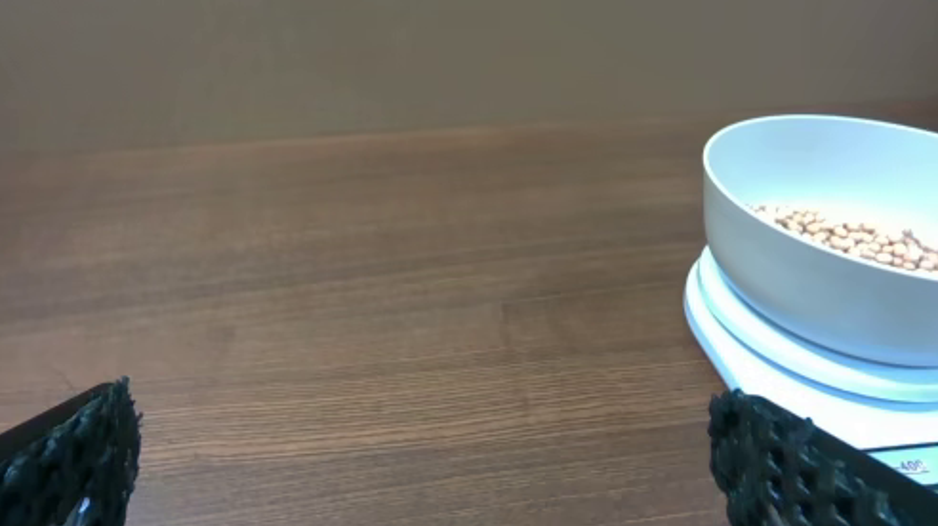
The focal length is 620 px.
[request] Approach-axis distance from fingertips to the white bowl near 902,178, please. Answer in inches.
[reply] 10.0
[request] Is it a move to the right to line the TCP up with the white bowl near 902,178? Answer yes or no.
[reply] yes
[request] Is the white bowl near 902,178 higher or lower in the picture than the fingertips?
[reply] higher
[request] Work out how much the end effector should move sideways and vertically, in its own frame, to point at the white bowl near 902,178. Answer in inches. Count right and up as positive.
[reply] 10.5, -2.8
